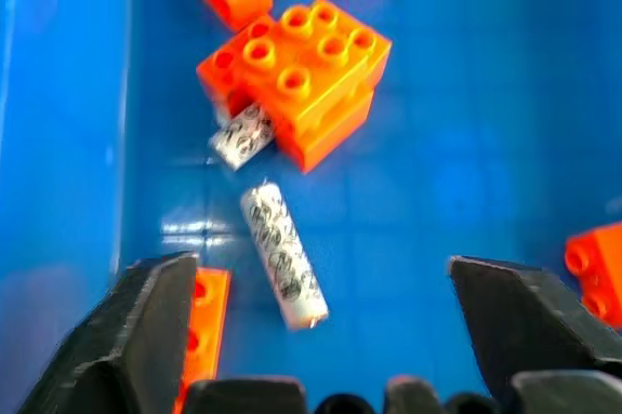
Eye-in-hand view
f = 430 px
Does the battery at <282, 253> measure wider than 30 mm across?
Nope
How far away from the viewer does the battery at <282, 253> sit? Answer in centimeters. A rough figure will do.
Depth: 14 cm.
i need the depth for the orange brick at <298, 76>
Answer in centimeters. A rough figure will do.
It's about 14 cm away.
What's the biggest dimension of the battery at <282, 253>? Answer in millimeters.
52 mm or so.
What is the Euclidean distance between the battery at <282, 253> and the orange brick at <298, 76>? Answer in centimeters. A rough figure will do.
6 cm
